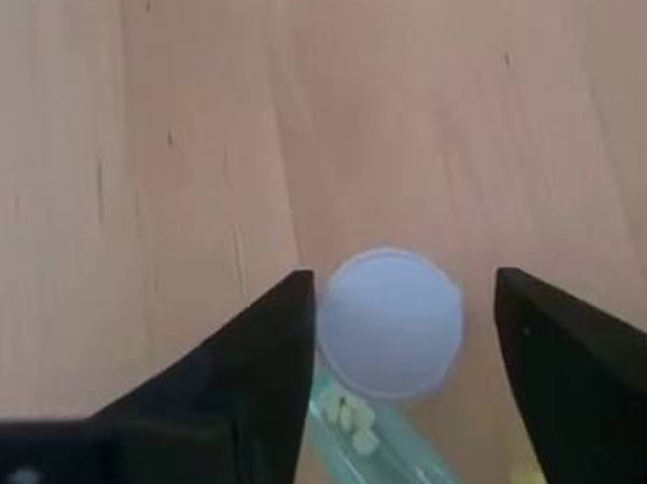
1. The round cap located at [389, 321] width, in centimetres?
It's about 2.3 cm across.
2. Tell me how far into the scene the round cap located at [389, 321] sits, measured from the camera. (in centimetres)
I'd estimate 9.2 cm.
